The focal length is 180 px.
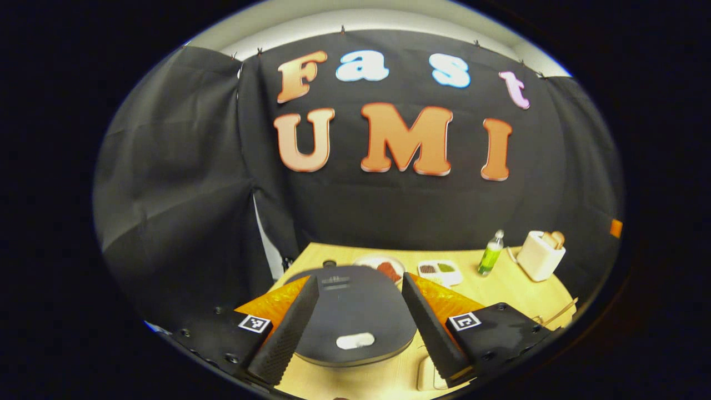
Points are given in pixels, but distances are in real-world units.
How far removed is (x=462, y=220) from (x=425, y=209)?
17.7 cm

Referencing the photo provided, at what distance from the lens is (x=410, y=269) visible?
1.988 ft

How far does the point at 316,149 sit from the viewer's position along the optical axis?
72.8 cm

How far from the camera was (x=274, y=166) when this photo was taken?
2.774 ft

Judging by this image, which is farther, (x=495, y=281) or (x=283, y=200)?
(x=283, y=200)

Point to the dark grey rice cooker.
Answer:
(355, 311)

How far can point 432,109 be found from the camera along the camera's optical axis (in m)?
0.540

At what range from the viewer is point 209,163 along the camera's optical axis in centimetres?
59.1

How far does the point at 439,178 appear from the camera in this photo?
62.9 centimetres

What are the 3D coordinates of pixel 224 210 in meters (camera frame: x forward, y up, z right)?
(0.683, -0.042, -0.617)

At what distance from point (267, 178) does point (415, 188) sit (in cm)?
74.0

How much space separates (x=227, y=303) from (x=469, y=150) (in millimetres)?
1405

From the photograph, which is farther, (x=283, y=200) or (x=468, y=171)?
(x=283, y=200)

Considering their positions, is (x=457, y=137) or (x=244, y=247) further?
(x=244, y=247)

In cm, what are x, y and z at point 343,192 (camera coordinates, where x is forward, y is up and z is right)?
(76.5, 5.1, -4.7)

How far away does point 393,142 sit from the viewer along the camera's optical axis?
628 mm

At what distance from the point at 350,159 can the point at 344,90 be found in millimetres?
349

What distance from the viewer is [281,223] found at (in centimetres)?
96.2
